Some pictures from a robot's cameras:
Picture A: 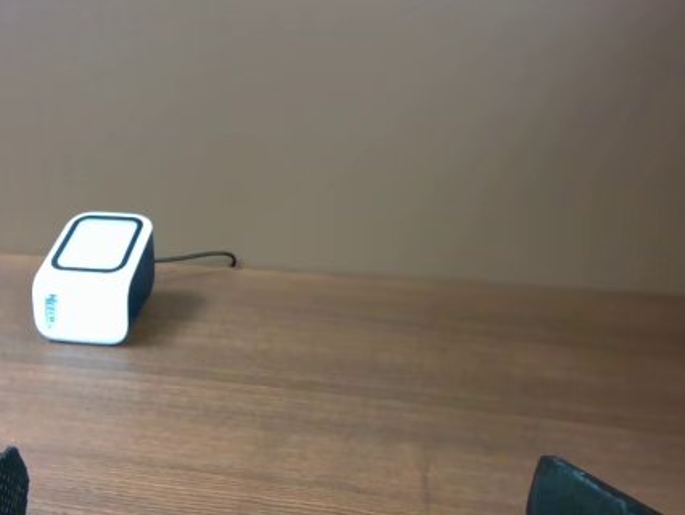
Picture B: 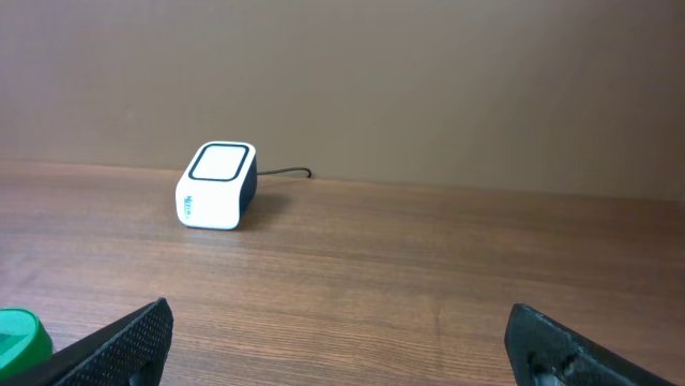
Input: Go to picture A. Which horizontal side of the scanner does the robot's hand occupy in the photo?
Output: right
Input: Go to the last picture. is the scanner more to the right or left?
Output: left
